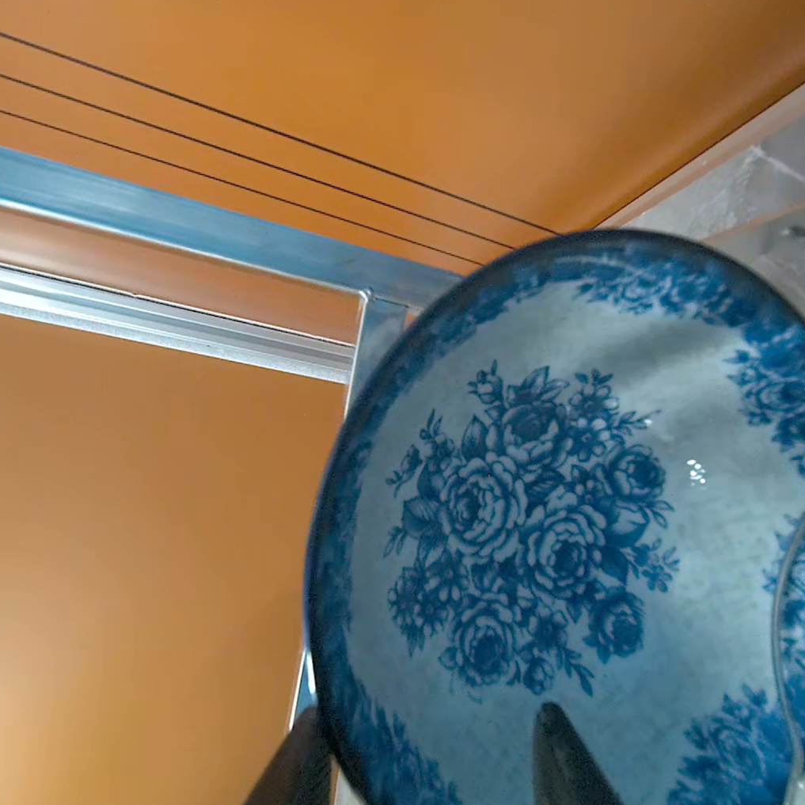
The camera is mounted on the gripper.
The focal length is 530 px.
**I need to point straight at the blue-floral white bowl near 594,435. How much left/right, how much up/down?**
4cm to the right; 3cm up

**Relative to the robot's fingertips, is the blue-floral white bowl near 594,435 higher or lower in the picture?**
higher

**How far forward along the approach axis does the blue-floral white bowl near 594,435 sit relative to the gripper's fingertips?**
4cm

